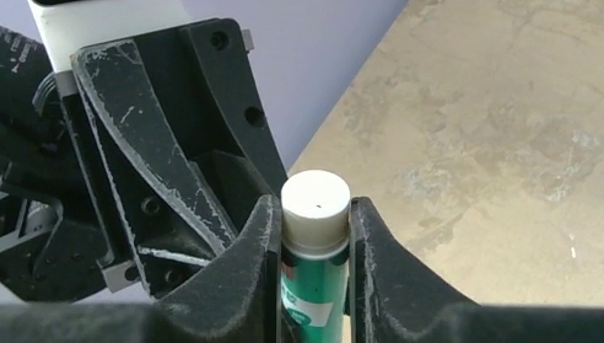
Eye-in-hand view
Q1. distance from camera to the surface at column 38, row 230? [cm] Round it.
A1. Roughly 29 centimetres from the viewpoint.

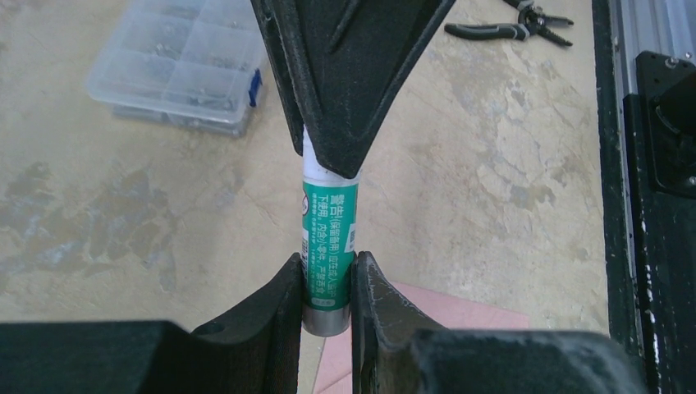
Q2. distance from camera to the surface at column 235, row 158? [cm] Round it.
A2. Roughly 33 centimetres from the viewpoint.

